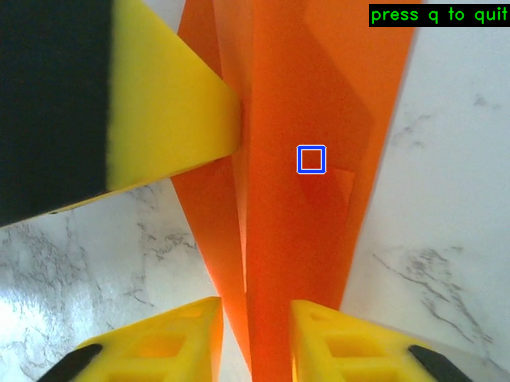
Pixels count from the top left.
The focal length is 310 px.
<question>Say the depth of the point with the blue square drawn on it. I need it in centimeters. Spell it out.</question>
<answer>Ten centimetres</answer>
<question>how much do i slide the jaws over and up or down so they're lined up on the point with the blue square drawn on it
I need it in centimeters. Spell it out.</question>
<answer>Right two centimetres / up four centimetres</answer>
